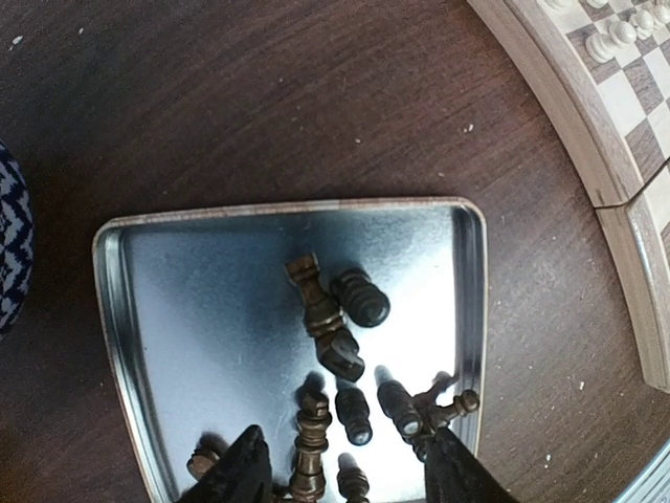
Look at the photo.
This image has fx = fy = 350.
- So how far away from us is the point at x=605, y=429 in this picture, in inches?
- approximately 7.0 in
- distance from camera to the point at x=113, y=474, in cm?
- approximately 14.4 cm
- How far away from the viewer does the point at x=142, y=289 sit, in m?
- approximately 0.139 m
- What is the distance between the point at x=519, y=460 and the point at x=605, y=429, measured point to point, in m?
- approximately 0.075 m
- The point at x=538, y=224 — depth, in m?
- approximately 0.158 m
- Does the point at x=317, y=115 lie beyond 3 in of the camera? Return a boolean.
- true
